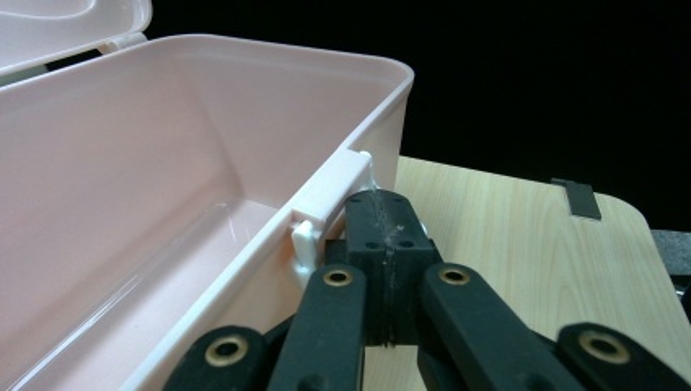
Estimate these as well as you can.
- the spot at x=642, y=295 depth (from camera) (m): 0.216
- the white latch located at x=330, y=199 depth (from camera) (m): 0.083
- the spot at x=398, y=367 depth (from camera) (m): 0.183
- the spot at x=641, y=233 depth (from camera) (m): 0.257
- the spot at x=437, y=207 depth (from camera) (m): 0.281
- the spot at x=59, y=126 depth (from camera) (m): 0.173
